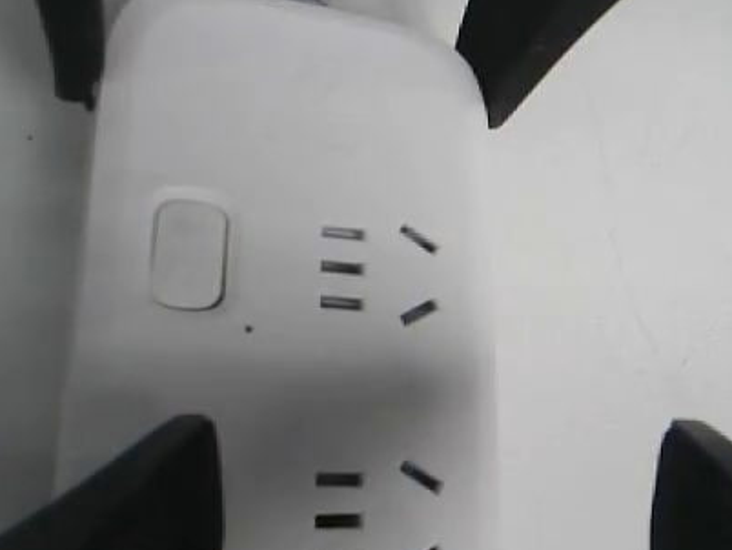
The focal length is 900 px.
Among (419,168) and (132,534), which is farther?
(419,168)

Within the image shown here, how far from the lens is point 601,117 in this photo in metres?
0.220

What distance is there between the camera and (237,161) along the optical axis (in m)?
0.153

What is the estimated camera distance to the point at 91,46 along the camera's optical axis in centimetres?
14.5

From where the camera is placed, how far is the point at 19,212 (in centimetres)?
16.9

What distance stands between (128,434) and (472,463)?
0.186 feet

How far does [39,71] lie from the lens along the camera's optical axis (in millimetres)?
177

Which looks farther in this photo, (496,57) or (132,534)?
(496,57)

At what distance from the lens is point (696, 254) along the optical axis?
8.65 inches

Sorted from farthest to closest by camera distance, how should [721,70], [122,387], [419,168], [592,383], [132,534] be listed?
1. [721,70]
2. [592,383]
3. [419,168]
4. [122,387]
5. [132,534]

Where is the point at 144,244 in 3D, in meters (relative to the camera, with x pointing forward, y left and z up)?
(0.145, 0.035, 0.005)

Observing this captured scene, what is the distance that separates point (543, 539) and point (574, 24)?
106 millimetres

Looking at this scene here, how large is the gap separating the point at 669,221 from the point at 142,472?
6.31 inches

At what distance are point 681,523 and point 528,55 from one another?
0.090m

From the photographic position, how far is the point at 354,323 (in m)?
0.153

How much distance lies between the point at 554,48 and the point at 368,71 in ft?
0.112

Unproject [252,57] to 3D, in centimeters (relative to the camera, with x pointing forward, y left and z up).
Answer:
(15.9, 2.0, 3.8)

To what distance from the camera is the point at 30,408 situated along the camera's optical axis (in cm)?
16.2

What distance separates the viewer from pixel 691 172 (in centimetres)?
22.5

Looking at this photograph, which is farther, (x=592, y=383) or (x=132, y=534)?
(x=592, y=383)

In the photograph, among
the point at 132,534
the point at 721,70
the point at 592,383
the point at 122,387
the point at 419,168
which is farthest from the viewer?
the point at 721,70

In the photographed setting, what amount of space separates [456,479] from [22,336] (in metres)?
0.080

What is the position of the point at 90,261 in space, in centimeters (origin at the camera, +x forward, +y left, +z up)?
(14.2, 4.2, 0.2)
